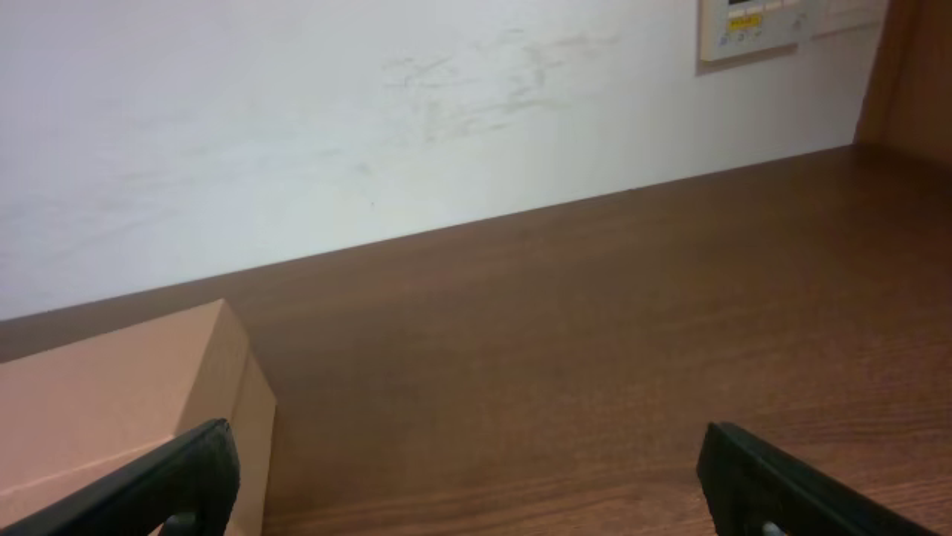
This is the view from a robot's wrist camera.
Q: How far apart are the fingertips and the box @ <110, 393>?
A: Estimated at 26.1 cm.
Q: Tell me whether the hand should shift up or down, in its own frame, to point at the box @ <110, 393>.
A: It's down in the gripper's frame.
